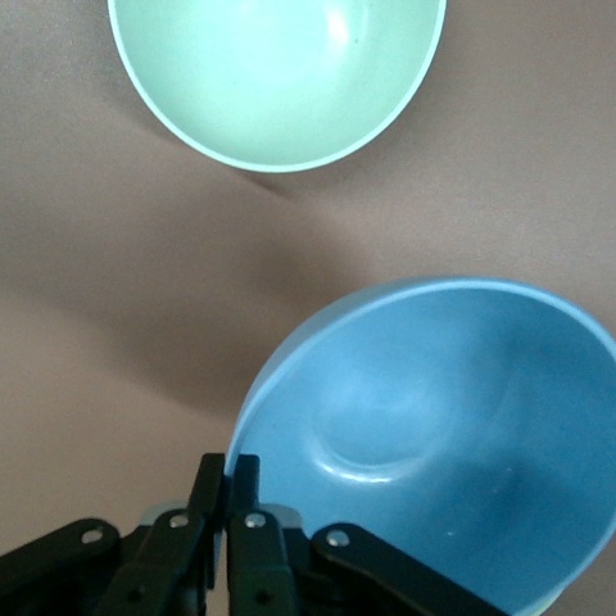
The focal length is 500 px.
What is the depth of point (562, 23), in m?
0.246
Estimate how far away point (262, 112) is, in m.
0.248
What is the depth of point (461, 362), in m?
0.186
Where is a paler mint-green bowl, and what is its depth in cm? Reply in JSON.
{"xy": [275, 86], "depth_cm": 25.0}
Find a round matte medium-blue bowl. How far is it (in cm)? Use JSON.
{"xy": [457, 417], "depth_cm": 19.6}
